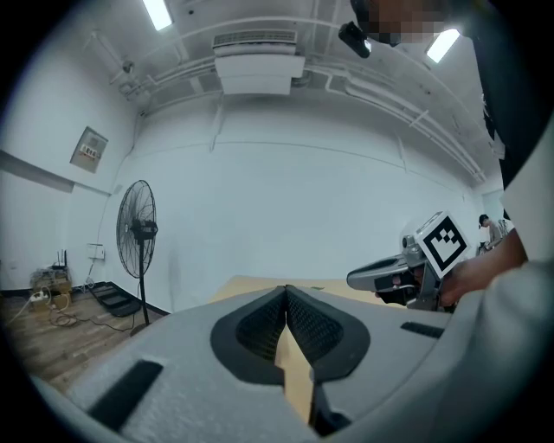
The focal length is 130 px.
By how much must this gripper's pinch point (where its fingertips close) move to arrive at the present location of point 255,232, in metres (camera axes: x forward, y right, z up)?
(1.099, -0.229, -0.045)

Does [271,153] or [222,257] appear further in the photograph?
[271,153]

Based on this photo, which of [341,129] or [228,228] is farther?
[341,129]

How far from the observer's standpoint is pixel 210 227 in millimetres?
1201

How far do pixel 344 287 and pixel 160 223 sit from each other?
6.272ft

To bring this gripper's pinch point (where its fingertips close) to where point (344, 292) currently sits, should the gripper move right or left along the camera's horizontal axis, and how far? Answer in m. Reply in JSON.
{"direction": "right", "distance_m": 0.427}

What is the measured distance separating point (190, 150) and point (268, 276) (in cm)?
168.5

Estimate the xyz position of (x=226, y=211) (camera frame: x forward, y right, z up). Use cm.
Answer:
(122.2, -51.7, 10.0)

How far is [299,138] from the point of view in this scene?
134.0 centimetres

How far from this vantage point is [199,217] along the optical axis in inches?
47.53

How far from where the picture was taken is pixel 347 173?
51.59 inches

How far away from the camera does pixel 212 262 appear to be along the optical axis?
1.165 m

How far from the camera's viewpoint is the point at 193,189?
1.236m

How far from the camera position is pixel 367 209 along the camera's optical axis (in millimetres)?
1273

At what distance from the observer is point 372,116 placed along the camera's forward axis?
1.458 metres

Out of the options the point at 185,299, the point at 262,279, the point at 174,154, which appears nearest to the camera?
the point at 262,279

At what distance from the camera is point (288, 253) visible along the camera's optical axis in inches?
47.10

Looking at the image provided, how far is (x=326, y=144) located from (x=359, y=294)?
151.7 cm

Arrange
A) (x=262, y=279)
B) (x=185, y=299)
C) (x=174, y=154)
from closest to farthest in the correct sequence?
(x=262, y=279) → (x=185, y=299) → (x=174, y=154)

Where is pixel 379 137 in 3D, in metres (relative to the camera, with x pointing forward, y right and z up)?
(1.406, 1.430, 1.214)

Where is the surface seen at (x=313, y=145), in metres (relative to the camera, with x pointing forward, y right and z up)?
(1.334, 0.387, 0.861)

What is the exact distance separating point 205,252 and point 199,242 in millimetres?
115

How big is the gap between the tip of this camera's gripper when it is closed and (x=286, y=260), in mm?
1124

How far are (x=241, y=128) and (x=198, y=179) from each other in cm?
78.8

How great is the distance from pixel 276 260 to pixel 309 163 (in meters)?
1.055

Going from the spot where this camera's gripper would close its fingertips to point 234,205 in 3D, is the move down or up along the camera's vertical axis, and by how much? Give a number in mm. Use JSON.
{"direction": "up", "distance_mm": 213}

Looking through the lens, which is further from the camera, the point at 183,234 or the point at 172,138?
the point at 172,138
